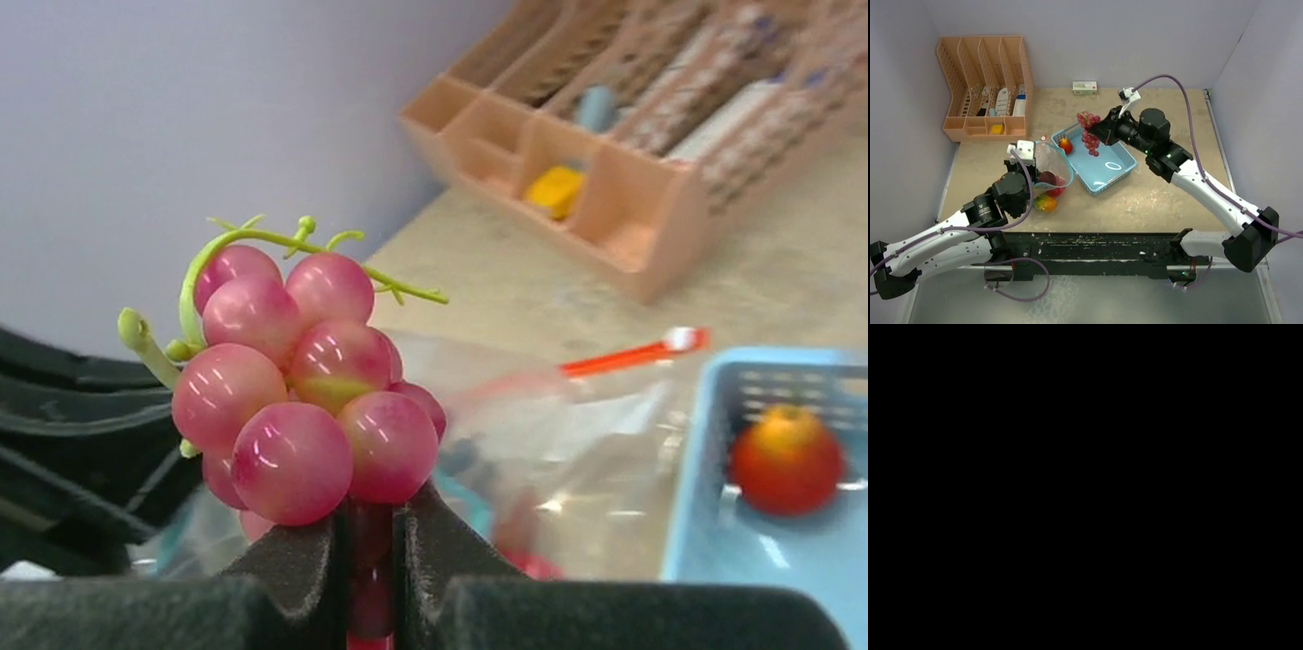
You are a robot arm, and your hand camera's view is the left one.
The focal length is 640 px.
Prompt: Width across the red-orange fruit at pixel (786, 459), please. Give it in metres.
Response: roughly 0.059 metres

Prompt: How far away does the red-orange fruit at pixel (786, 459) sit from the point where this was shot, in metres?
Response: roughly 0.346 metres

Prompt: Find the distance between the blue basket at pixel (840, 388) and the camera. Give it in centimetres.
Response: roughly 35.7 centimetres

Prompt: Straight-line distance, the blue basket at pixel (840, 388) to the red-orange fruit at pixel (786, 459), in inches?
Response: roughly 2.2 inches

